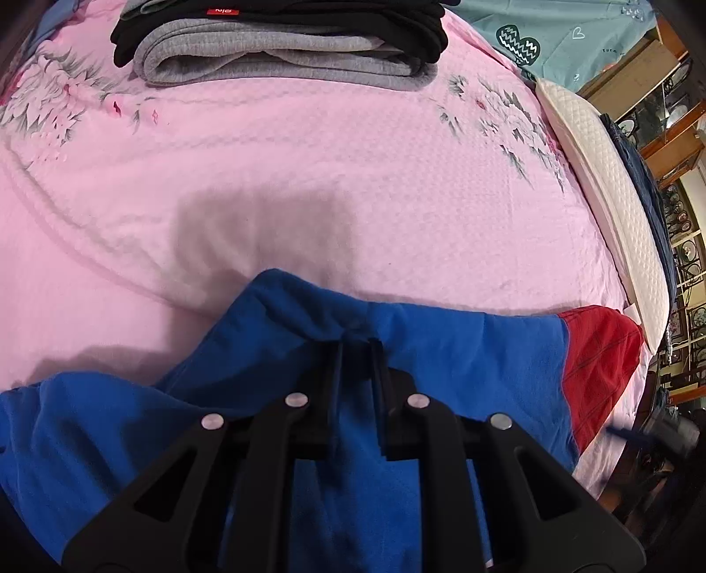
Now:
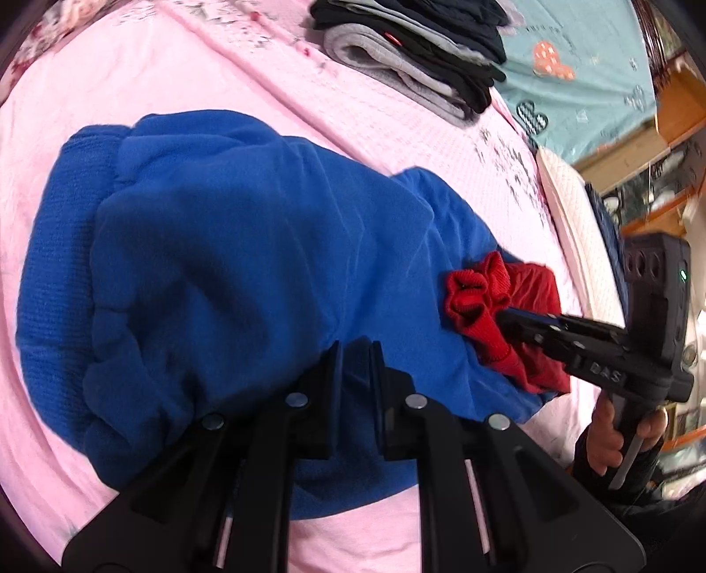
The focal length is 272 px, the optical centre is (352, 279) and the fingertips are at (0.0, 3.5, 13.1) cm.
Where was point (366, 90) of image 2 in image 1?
[211, 114]
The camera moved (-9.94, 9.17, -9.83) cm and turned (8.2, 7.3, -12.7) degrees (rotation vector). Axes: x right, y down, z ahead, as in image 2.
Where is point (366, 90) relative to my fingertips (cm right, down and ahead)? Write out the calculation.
In image 1: (211, 114)
Lens distortion: too large to triangulate
Depth ≈ 23.4 cm
Right of the camera ≈ 1.5 cm
Down from the camera ≈ -19.8 cm
From the fingertips = (right, down, depth) − fingertips = (1.5, -19.8, 23.4) − (0.0, 3.5, 13.1) = (1.5, -23.3, 10.3) cm
Would the fingertips close on that exact spot? no
